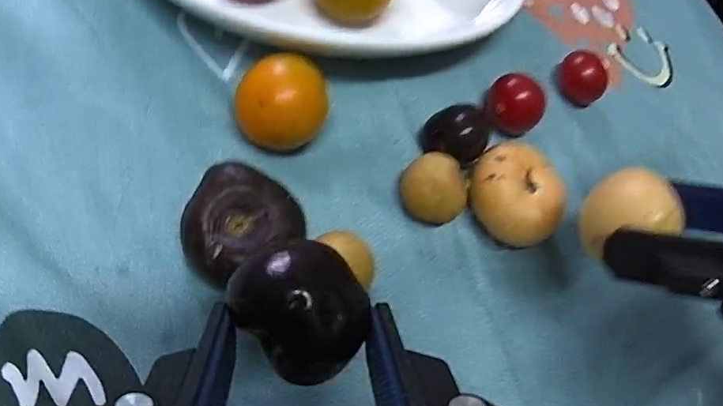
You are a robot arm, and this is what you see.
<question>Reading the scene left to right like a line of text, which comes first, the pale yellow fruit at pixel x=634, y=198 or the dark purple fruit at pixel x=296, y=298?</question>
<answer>The dark purple fruit.</answer>
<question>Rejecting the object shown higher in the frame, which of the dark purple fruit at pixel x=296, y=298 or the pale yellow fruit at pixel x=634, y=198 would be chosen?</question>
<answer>The dark purple fruit.</answer>
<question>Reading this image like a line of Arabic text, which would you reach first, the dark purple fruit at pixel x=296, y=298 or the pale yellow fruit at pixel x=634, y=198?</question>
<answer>The pale yellow fruit.</answer>
